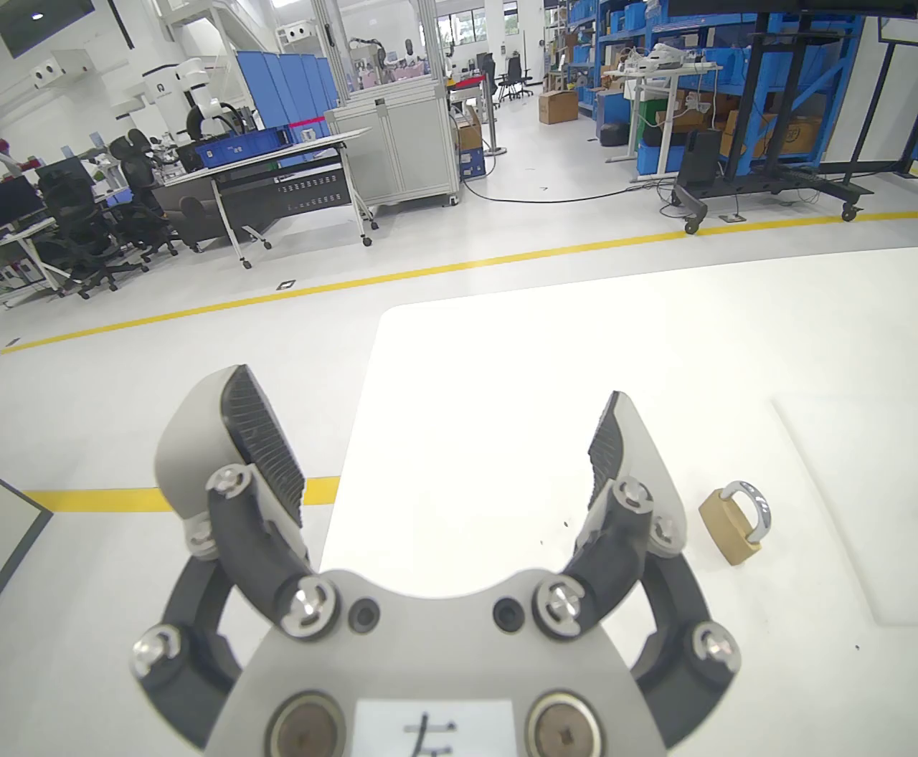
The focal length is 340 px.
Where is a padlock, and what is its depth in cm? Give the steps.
Location: (730, 527)
Endpoints: (720, 489), (758, 549)
Size in pixels = sqrt((758 - 720)**2 + (549 - 489)**2) = 71 px
True size ~ 4.4 cm
Distance from the camera = focal length * true size / size in pixels = 340 * 4.4 / 71 = 21.1 cm
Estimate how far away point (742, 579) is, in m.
0.223
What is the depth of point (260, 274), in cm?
244.7
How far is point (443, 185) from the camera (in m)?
2.961
